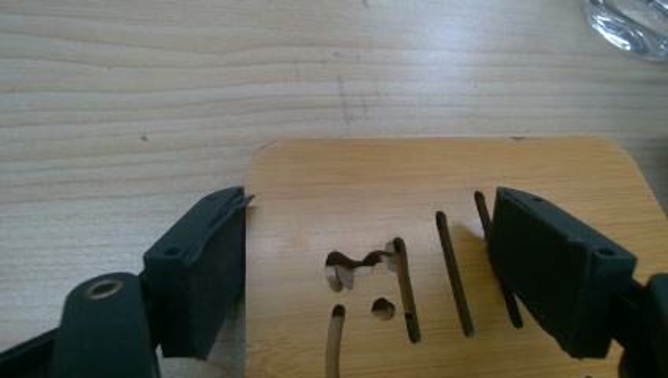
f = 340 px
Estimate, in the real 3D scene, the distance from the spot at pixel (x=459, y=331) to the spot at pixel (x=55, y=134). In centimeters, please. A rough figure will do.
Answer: 14 centimeters
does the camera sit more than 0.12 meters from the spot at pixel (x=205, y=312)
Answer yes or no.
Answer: no
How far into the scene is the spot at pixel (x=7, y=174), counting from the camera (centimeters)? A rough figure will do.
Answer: 11 centimeters
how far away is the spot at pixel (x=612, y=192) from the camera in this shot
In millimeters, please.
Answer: 102 millimeters
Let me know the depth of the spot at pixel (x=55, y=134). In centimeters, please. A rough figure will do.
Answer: 12 centimeters
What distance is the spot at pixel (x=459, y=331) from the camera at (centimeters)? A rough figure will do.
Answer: 9 centimeters
